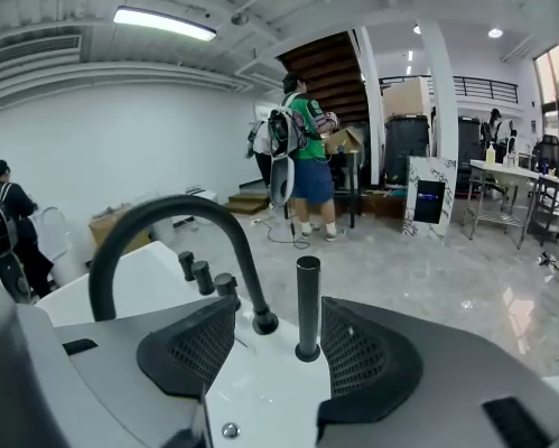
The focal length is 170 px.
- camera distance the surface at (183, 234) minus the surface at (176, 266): 1.84 m.
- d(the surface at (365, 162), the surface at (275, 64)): 2.45 m.
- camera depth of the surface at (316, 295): 0.21 m.
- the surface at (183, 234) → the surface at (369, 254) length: 2.50 m.
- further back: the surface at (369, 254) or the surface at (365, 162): The surface at (365, 162).
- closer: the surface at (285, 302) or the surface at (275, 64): The surface at (285, 302).
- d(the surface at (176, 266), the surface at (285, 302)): 0.80 m.
